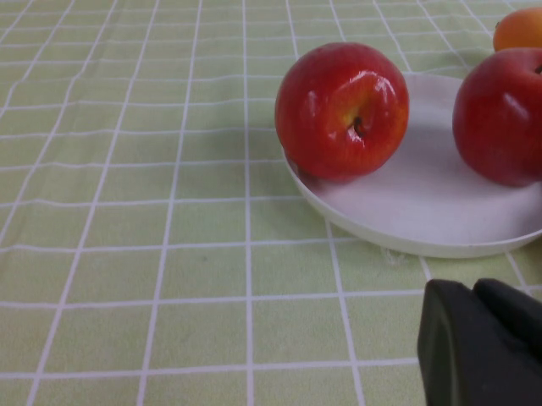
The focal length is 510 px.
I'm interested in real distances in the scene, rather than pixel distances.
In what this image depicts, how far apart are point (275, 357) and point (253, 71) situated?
28.4 centimetres

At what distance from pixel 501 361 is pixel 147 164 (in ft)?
1.00

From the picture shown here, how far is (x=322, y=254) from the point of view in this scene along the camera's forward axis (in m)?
0.29

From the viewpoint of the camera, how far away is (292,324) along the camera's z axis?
25.5 cm

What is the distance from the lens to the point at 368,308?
0.859 feet

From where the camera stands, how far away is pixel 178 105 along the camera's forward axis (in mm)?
409

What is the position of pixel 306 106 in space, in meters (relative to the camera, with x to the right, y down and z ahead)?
(0.021, -0.060, 0.283)

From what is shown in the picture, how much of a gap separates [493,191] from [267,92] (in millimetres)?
193

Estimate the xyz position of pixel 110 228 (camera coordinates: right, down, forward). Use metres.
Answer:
(-0.093, 0.008, 0.305)

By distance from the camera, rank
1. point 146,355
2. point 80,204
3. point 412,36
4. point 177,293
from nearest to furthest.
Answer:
point 146,355 < point 177,293 < point 80,204 < point 412,36

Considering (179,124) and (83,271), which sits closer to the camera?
(83,271)

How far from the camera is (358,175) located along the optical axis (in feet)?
1.01

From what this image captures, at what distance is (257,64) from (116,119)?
0.452ft

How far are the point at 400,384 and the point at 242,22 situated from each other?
41.0 cm

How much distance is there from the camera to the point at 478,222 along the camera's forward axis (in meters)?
0.30

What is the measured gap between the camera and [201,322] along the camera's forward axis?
10.08 inches

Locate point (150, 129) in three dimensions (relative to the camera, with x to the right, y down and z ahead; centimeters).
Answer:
(-8.7, -6.3, 38.3)

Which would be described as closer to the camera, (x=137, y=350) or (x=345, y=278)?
(x=137, y=350)

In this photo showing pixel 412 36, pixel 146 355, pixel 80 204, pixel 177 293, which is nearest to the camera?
pixel 146 355

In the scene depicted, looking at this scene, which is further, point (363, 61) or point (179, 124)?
point (179, 124)

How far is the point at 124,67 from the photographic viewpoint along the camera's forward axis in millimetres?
455

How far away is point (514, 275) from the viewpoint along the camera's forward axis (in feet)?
0.91

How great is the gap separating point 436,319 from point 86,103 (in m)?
0.38
